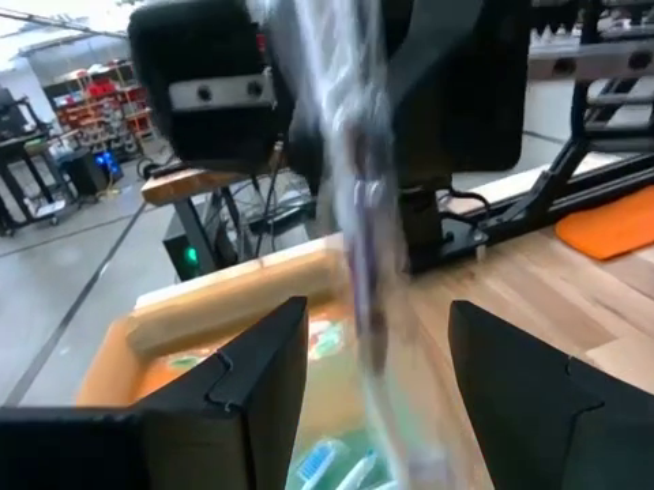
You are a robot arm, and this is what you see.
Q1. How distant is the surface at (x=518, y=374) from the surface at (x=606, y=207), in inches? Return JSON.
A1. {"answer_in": 22.2}

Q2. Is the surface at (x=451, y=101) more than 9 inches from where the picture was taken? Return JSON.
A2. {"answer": false}

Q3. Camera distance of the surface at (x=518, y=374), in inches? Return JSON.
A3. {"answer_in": 2.9}

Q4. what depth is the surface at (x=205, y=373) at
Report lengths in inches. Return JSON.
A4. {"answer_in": 2.7}

